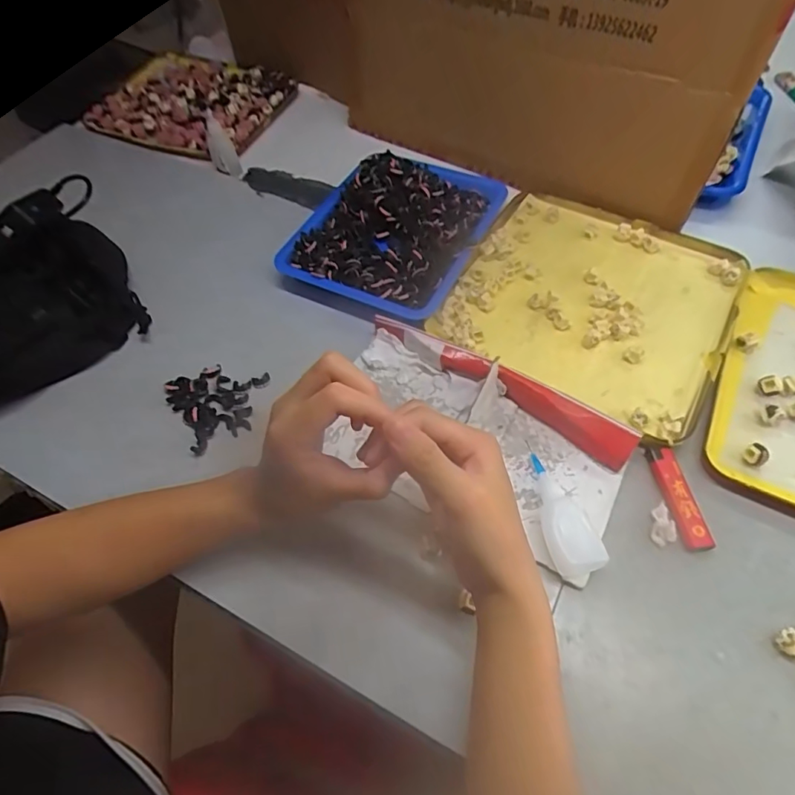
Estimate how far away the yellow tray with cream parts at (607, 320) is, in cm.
48.9
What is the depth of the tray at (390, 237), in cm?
53.9
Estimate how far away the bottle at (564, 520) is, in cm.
36.7
